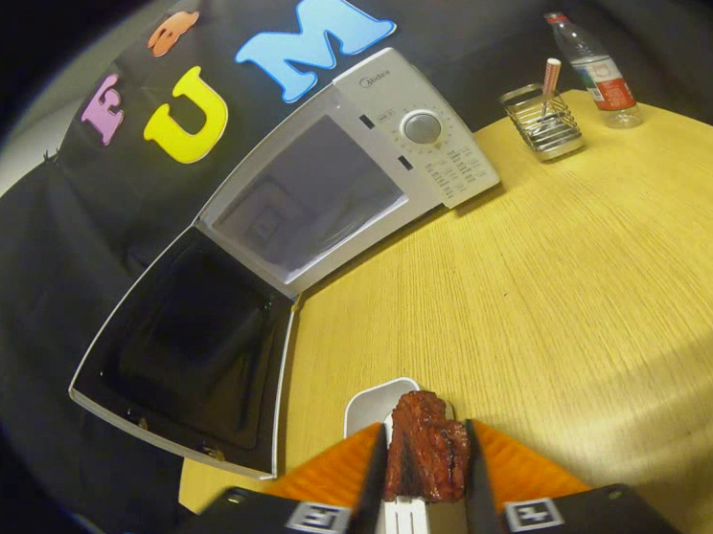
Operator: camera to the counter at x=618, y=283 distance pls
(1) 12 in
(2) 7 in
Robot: (2) 7 in
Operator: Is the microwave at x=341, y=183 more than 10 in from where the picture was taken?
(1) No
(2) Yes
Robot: (2) Yes
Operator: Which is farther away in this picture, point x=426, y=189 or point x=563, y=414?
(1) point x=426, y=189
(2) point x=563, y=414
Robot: (1) point x=426, y=189
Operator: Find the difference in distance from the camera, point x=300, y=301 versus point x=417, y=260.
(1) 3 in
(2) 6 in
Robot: (2) 6 in
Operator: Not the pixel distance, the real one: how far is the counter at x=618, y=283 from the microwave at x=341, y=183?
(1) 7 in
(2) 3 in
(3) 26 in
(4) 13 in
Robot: (4) 13 in
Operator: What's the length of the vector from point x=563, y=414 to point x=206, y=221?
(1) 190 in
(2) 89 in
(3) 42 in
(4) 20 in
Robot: (4) 20 in
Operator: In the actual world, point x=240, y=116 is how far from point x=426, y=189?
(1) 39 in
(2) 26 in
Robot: (2) 26 in
